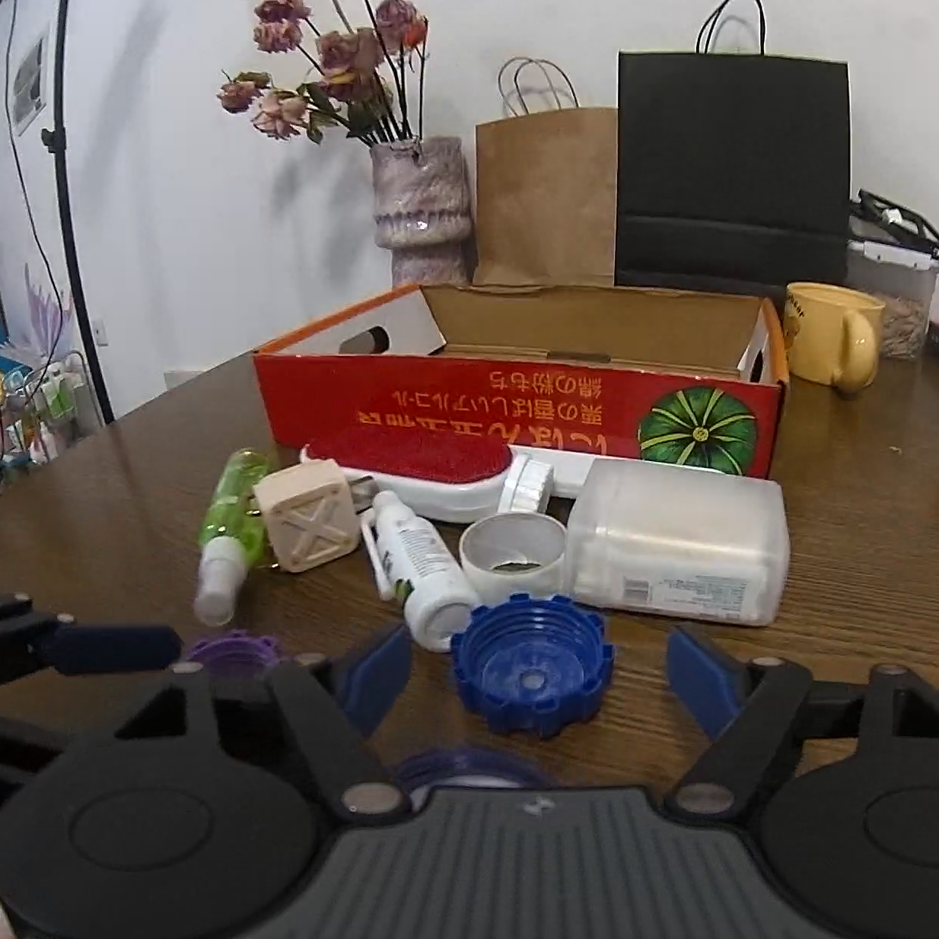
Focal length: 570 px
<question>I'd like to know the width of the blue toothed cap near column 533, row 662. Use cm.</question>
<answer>5 centimetres</answer>
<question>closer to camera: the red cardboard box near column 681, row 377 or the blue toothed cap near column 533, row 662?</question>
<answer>the blue toothed cap</answer>
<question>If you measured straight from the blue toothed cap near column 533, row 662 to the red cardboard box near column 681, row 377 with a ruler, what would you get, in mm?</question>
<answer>150 millimetres</answer>
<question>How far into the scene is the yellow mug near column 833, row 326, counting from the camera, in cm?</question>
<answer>42 centimetres</answer>
